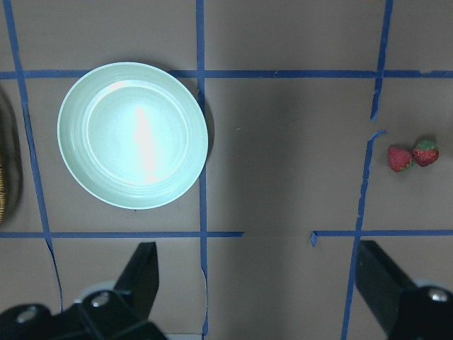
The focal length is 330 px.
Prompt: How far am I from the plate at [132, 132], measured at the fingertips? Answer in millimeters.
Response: Around 342mm, I'd say.

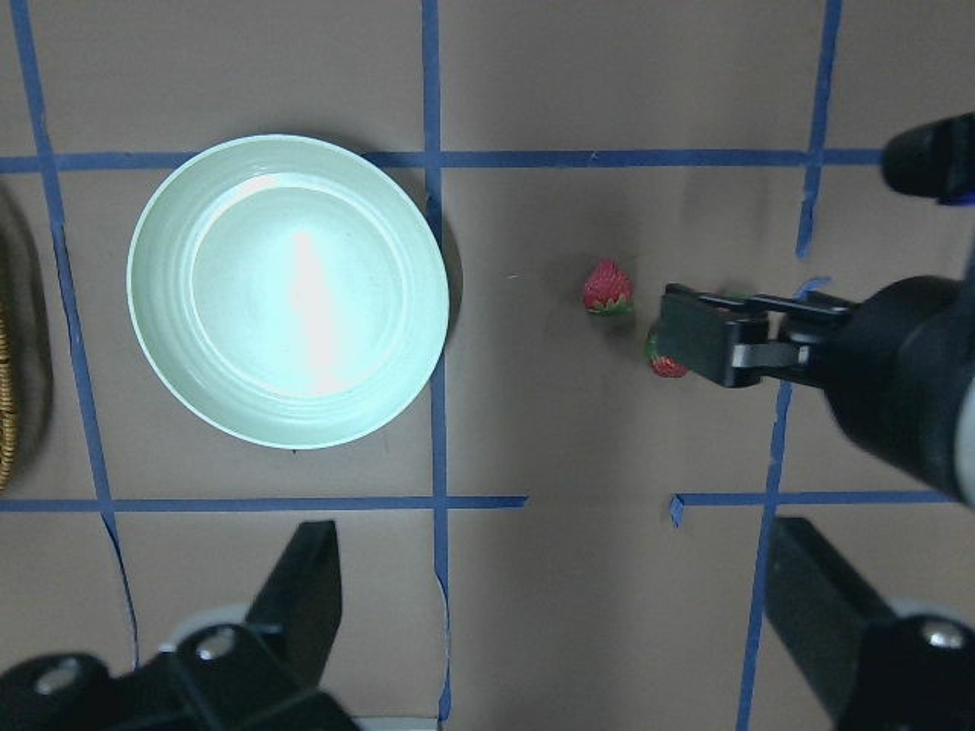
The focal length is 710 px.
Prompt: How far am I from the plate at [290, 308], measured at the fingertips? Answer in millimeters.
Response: Around 345mm, I'd say.

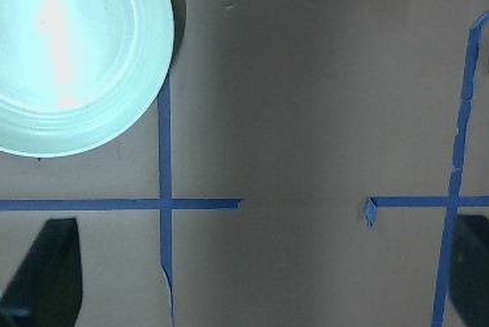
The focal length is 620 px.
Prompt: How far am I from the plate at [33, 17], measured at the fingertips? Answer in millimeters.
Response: Around 346mm, I'd say.

